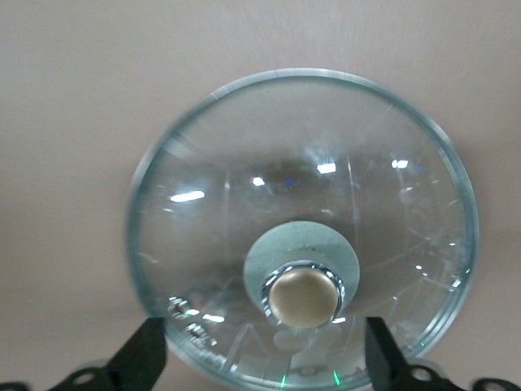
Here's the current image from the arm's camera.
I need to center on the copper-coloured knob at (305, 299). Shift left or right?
Right, no doubt.
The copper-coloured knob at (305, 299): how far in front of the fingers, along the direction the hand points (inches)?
Close to 0.6 in.
